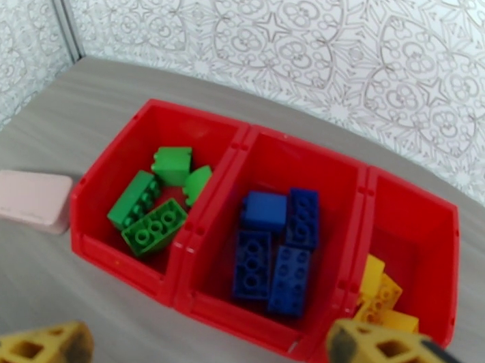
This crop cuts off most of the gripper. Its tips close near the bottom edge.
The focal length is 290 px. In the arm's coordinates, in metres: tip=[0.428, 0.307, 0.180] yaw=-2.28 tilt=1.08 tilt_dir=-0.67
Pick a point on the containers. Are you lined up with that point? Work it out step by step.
Containers: at (147, 280)
Where the gripper would land if lowered straight down: (229, 359)
Error right in the picture ~ -0.067 m
Error up in the picture ~ 0.065 m
Picture right, in the arm's axes = (cos(yaw), sin(yaw)) = (cos(-2.28), sin(-2.28)) = (-0.651, -0.759)
Picture up, in the arm's axes = (-sin(yaw), cos(yaw)) = (0.759, -0.651)
Move = error right * picture right + error up * picture up = -0.067 * (-0.651, -0.759) + 0.065 * (0.759, -0.651) = (0.093, 0.009) m
New position = tip + move = (0.428, 0.307) + (0.093, 0.009) = (0.521, 0.316) m
Distance to move = sqrt(0.093**2 + 0.009**2) = 0.093 m
Lined up (within 0.02 m)? 0.093 >= 0.02, so no
